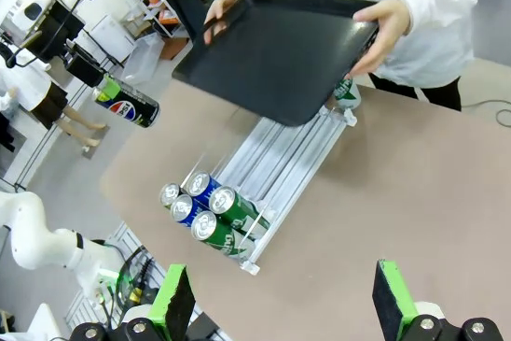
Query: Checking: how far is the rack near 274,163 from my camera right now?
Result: 728 millimeters
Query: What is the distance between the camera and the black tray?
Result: 569 millimeters
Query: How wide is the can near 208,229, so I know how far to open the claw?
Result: 46 millimeters
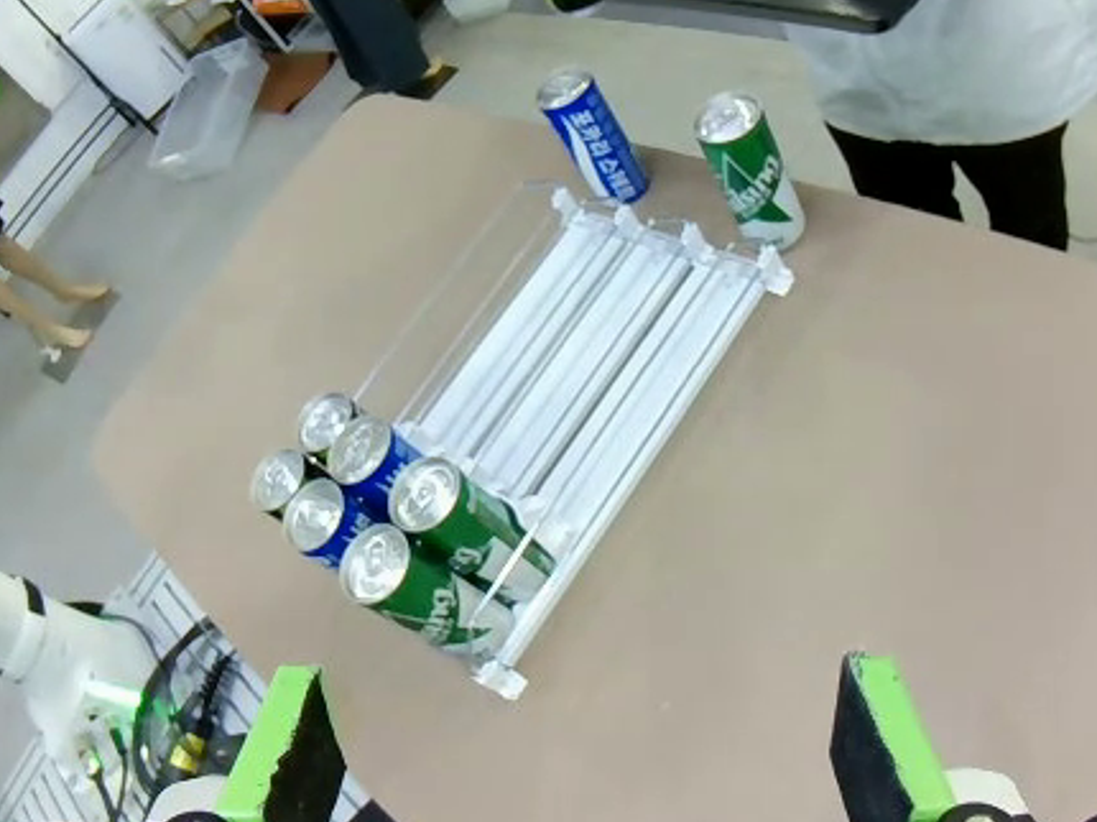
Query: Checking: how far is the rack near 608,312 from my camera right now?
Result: 757 millimeters
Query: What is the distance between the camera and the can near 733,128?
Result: 629 millimeters
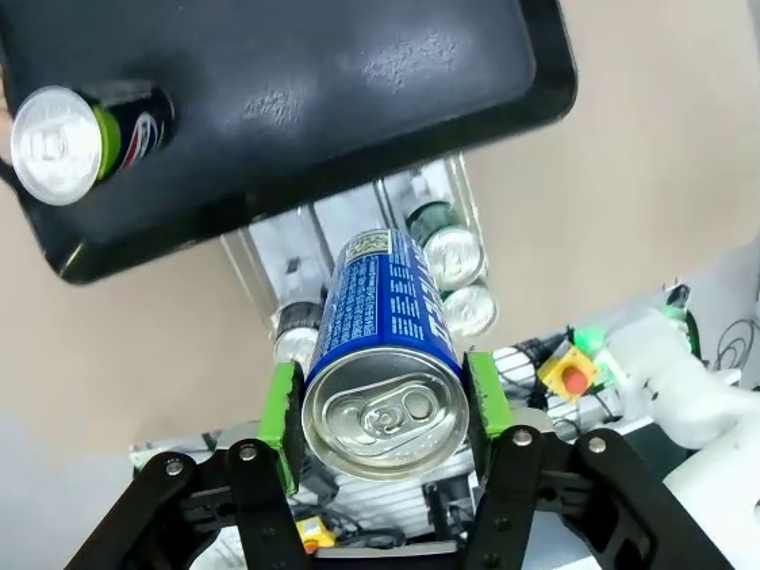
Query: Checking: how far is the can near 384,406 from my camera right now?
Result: 131 millimeters
